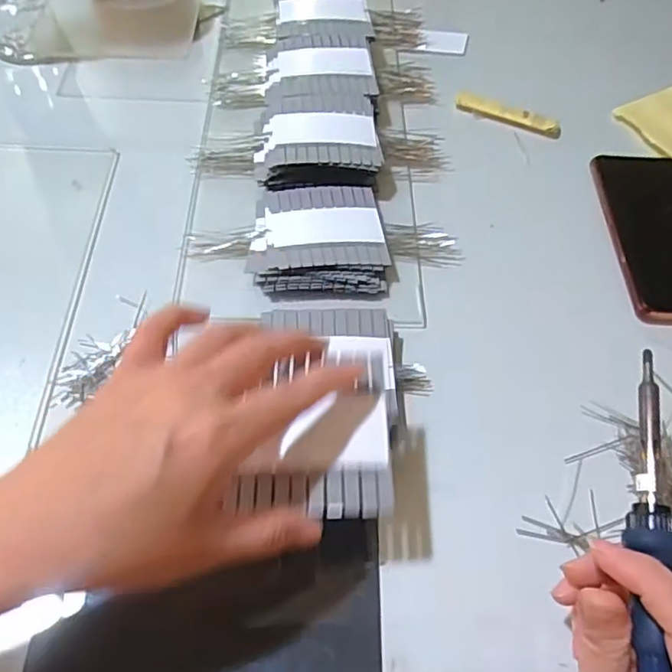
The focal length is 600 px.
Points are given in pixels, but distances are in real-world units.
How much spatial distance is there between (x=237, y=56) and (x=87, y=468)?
45.6 cm

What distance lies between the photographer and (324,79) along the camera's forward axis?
0.493 m

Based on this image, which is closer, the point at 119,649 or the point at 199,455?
the point at 199,455

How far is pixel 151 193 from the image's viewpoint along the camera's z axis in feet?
1.485

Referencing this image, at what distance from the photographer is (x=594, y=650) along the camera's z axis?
24.0 centimetres

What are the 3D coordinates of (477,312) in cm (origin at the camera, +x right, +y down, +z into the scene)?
(9.9, -1.6, 41.7)

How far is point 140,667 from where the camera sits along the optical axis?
0.326 meters

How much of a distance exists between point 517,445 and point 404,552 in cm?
9.8

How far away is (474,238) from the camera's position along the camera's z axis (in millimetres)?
453

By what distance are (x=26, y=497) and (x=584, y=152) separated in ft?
1.584

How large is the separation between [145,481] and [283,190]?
0.284m

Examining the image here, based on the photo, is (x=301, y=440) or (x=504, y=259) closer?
(x=301, y=440)

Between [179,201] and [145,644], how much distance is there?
0.298m

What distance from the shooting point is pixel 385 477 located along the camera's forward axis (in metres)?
0.284

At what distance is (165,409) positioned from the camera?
23.5cm

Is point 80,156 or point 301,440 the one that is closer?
point 301,440

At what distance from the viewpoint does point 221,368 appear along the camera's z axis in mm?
255

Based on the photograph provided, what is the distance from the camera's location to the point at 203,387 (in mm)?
244

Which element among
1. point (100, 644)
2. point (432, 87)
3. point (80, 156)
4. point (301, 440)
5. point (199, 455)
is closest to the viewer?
point (199, 455)

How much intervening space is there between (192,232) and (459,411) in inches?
9.06

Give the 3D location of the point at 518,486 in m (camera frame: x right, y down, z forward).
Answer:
(0.107, 0.088, 0.350)

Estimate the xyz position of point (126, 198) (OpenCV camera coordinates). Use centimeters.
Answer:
(-15.7, -10.3, 44.7)

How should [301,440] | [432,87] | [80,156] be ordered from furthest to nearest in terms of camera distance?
[432,87]
[80,156]
[301,440]
